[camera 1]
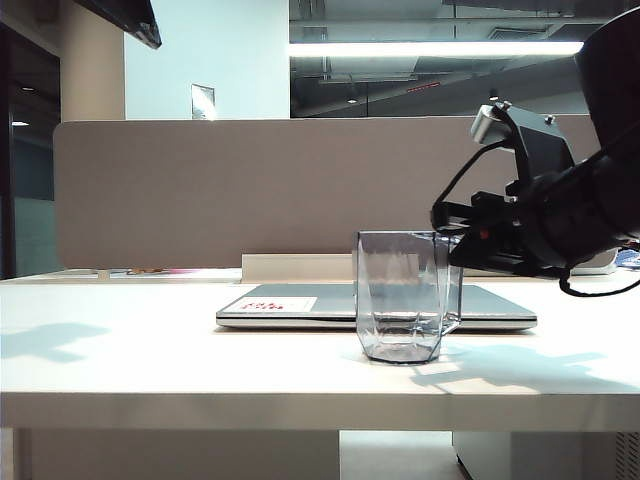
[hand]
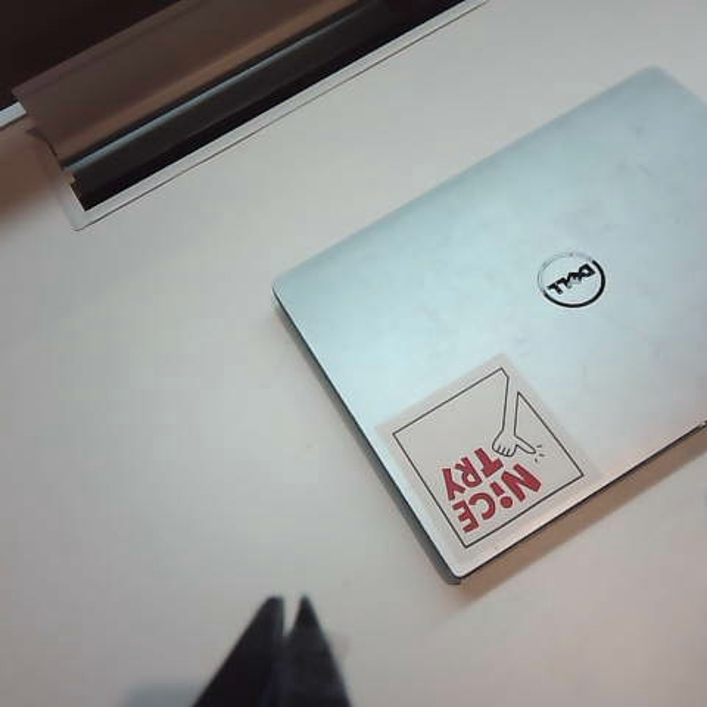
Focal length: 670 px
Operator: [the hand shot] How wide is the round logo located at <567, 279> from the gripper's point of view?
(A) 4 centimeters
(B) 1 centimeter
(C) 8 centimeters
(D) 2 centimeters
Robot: A
